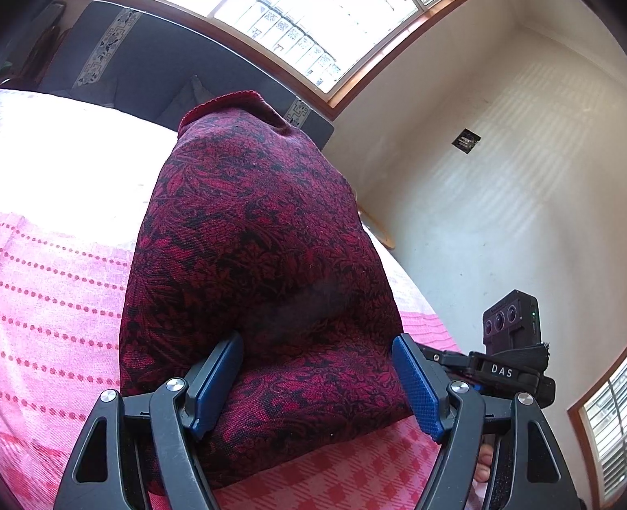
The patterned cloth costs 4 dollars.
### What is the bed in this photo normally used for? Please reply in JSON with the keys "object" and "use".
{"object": "bed", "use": "sleeping or resting on"}

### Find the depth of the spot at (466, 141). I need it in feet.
Approximately 5 feet

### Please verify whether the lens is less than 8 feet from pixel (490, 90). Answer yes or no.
Yes

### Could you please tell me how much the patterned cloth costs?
The patterned cloth costs 4 dollars.

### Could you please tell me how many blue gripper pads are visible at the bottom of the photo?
There are two blue gripper pads visible.

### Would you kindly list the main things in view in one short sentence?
In view are a dark red and black patterned cloth, a pink and white bedspread, a dark headboard, windows, a pale wall and parts of a gripper device.

